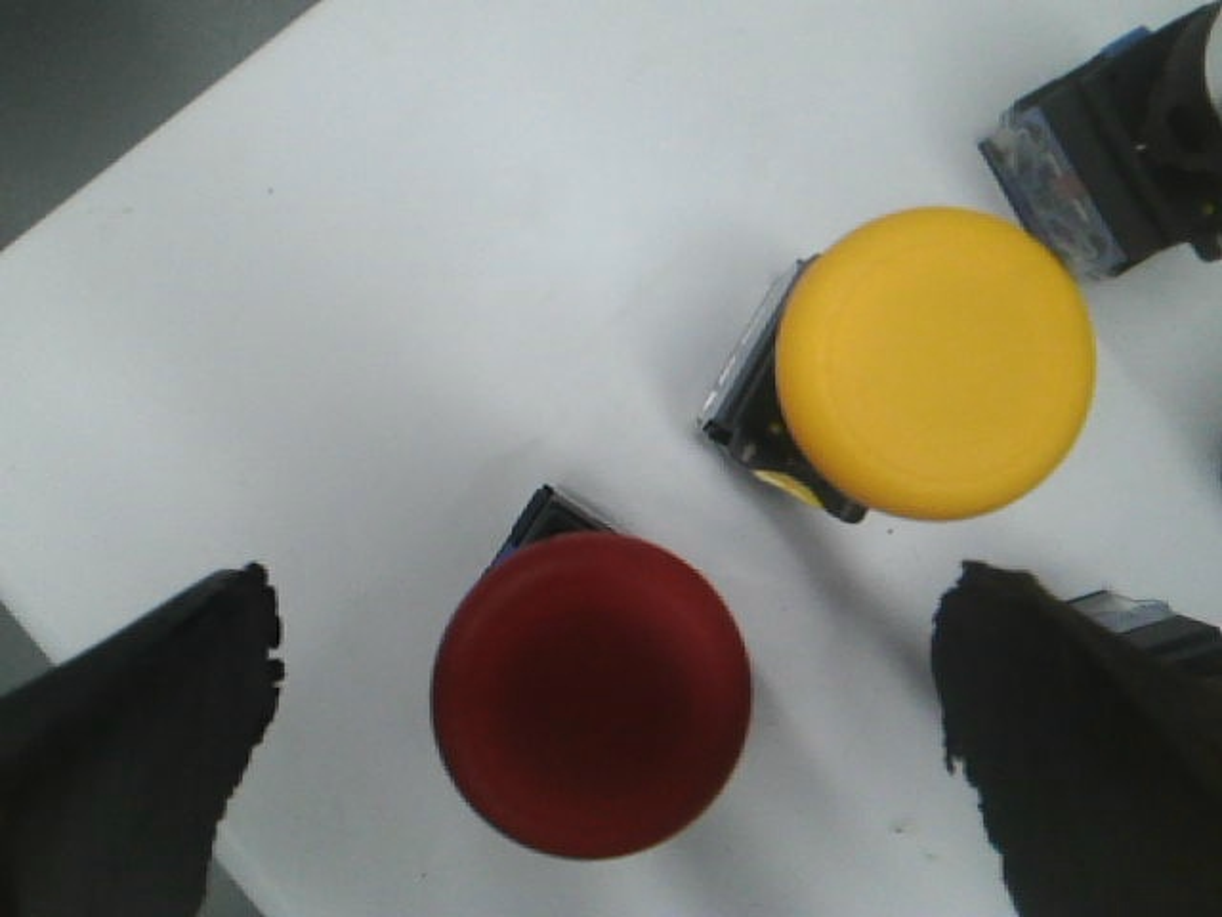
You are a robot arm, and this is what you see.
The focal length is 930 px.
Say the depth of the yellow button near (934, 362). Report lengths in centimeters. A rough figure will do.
11 cm.
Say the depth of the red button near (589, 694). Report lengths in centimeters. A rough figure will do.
11 cm.
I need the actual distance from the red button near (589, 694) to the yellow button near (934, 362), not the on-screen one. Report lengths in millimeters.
57 mm.
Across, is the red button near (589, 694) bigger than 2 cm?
Yes.
